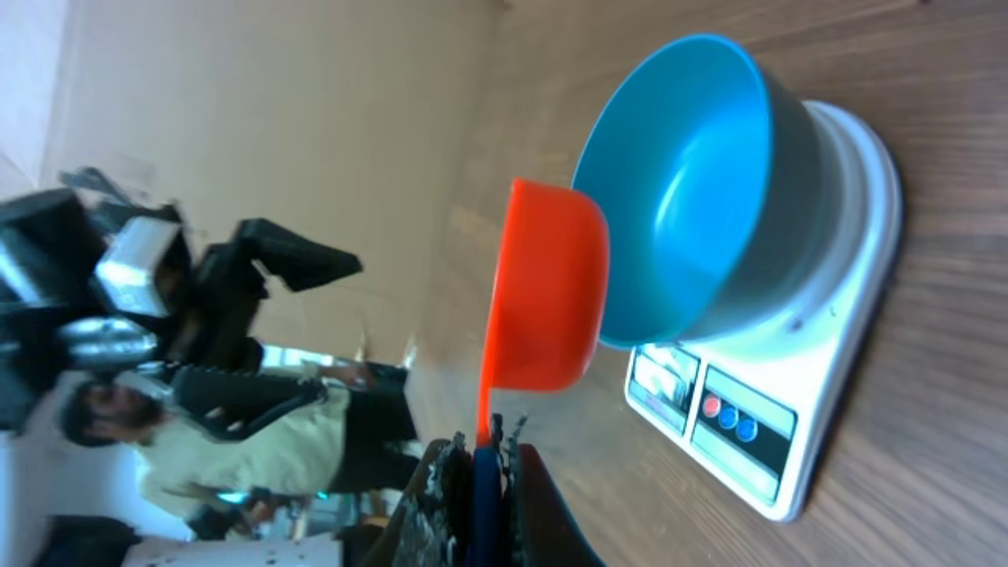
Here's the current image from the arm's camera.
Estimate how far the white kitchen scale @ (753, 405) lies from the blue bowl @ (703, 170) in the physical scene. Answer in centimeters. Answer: 14.5 cm.
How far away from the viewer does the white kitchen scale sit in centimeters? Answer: 28.1 cm.
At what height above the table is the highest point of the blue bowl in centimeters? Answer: 10.5 cm.
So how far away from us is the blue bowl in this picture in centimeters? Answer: 32.3 cm.
